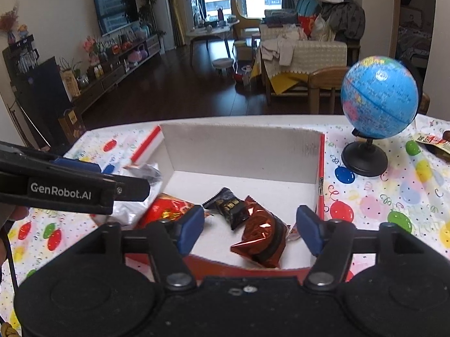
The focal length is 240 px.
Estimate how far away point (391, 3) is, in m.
1.44
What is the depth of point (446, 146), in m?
0.40
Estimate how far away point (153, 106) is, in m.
2.40
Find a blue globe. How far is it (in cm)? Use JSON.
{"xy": [379, 91], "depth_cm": 30.2}
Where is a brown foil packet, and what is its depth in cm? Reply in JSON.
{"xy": [262, 244], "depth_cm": 26.0}
